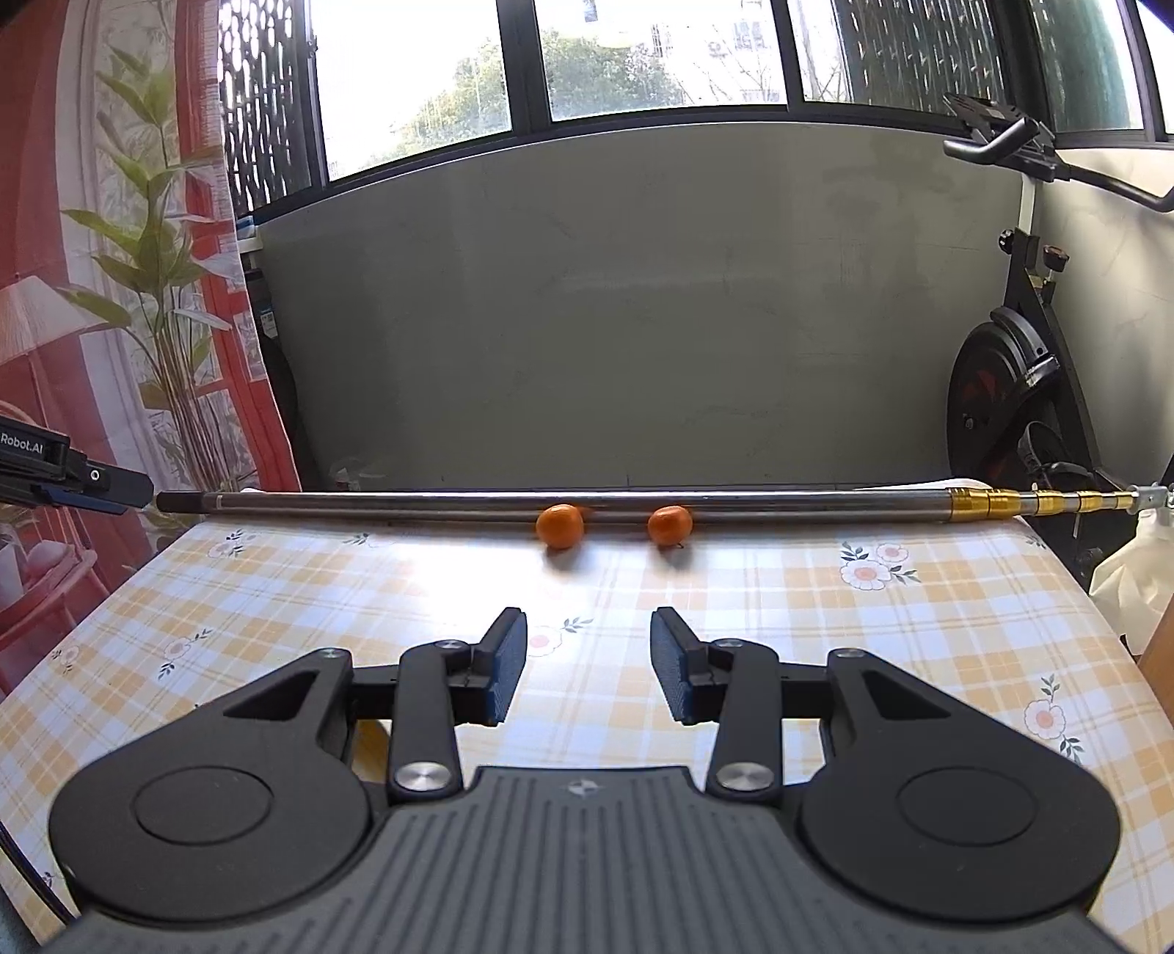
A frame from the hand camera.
Prompt: What is the distance between the camera and the orange @ (560, 525)?
A: 43.0 cm B: 29.7 cm C: 20.5 cm D: 14.1 cm
Response: A

Prompt: How wide is the orange @ (560, 525), for grasping purposes?
A: 1.9 cm B: 3.8 cm
Response: B

